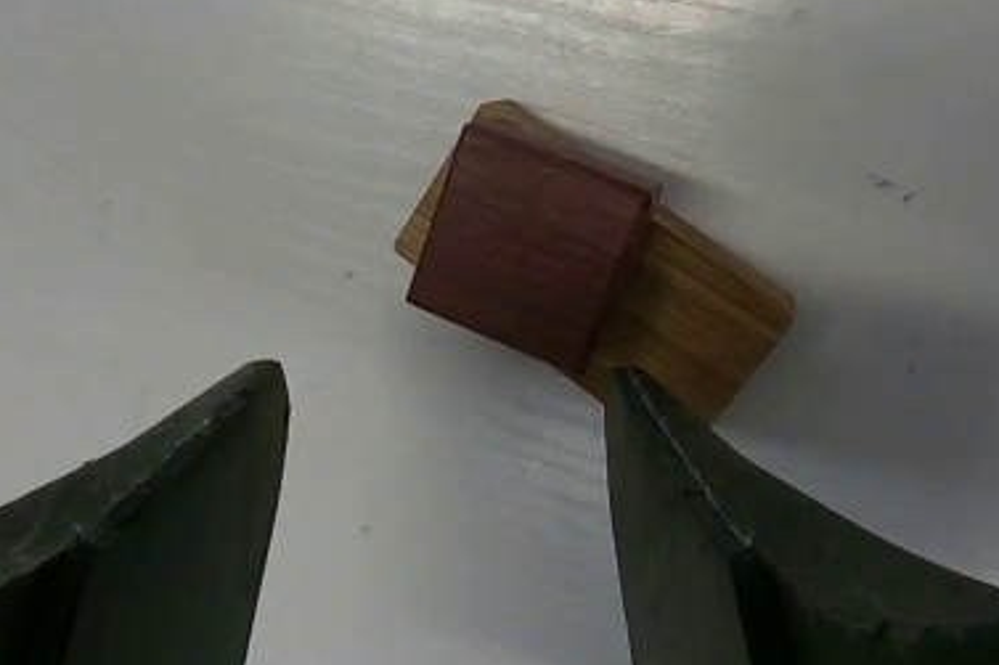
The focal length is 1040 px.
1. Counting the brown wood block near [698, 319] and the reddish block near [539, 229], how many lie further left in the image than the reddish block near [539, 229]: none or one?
None
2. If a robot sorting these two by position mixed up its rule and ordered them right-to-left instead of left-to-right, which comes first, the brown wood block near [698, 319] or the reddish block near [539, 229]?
The brown wood block
